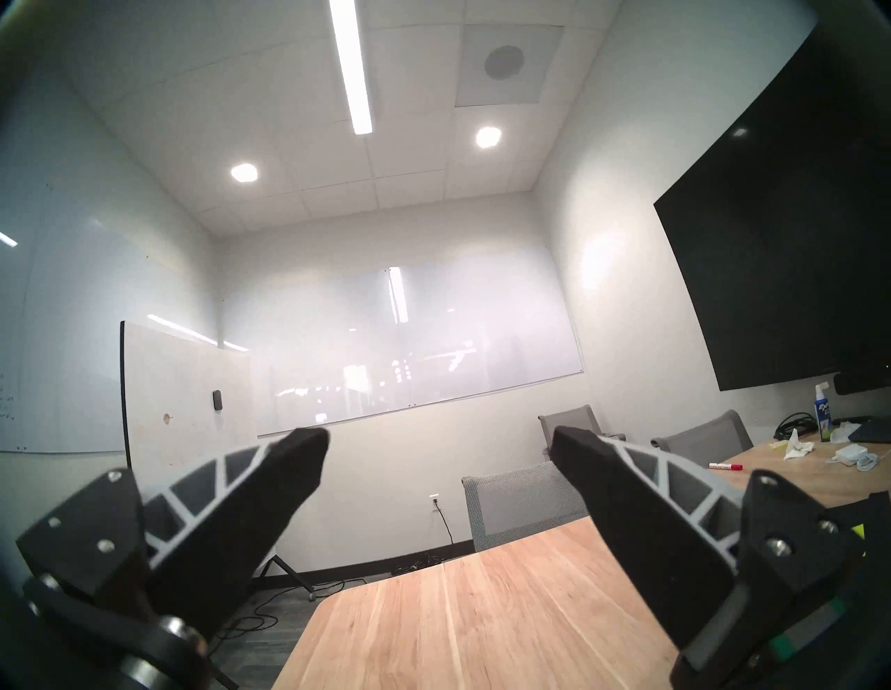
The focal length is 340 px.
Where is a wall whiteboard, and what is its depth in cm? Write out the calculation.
Pixel: (335, 355)
Edges: (388, 269), (413, 406)
Size in pixels = sqrt((413 - 388)^2 + (406 - 269)^2) = 139 px
True size ≈ 120.9 cm
Depth = focal length * true size / size in pixels = 340 * 120.9 / 139 = 295.7 cm
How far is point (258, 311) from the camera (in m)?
2.839
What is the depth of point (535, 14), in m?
1.502
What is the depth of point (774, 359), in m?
1.074
